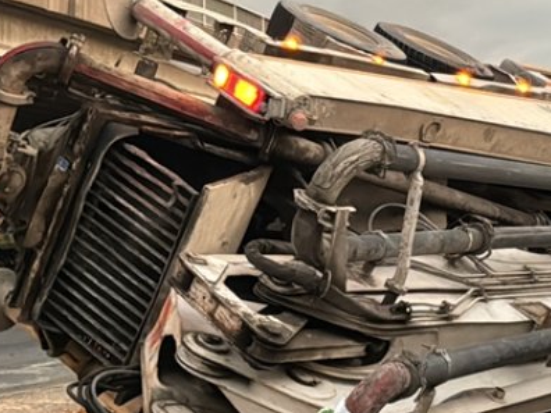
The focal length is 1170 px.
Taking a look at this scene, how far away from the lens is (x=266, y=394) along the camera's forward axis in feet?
16.3

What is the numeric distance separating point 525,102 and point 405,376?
3283 millimetres

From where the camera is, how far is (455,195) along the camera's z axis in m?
6.08

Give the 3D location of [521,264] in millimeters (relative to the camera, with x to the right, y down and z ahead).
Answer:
(1318, 313, 6179)

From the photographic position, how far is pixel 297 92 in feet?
18.1

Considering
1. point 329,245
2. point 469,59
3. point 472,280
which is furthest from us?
point 469,59

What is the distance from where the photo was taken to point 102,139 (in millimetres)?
6031

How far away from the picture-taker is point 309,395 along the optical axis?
4.82 m

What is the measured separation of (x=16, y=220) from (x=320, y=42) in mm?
2117

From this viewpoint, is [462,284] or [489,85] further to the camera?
[489,85]

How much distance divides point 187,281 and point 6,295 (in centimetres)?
151

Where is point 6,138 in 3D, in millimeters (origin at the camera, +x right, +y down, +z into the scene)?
(-1324, -337, 6130)

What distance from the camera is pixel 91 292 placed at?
6.11 m

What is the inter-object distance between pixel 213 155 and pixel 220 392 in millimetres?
1313

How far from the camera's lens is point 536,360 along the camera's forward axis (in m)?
5.37

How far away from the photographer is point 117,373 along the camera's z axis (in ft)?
18.5

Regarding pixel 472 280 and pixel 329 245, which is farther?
pixel 472 280

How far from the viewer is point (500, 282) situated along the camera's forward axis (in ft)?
18.9

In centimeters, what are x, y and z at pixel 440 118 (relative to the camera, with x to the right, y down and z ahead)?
(87, -46, 612)

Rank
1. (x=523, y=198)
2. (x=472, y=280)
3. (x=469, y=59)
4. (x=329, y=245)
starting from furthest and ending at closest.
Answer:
(x=469, y=59) → (x=523, y=198) → (x=472, y=280) → (x=329, y=245)

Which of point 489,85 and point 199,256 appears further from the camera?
point 489,85

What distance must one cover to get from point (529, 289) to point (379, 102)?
122cm

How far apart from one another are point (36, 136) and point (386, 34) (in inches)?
116
